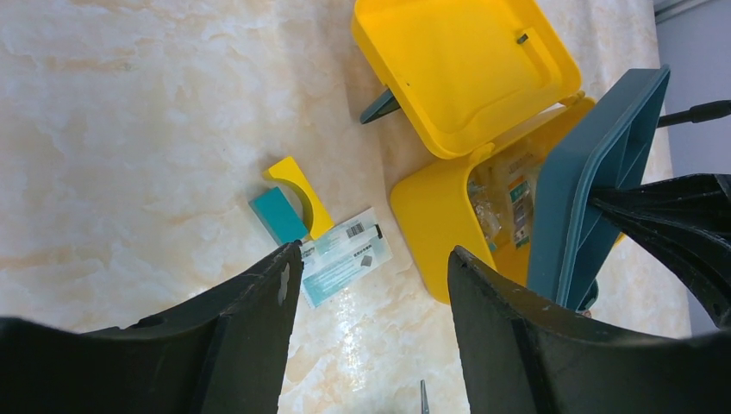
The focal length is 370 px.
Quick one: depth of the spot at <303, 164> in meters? 0.359 meters.
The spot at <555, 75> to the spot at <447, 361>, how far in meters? 0.339 meters.
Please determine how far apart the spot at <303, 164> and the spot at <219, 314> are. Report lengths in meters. 0.289 meters.
